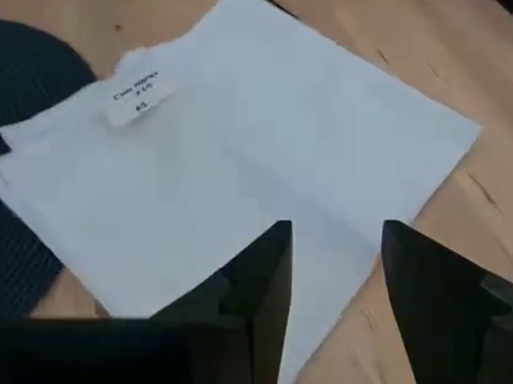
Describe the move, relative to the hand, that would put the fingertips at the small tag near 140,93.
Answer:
Left by 13.0 centimeters, up by 0.3 centimeters, forward by 20.2 centimeters.
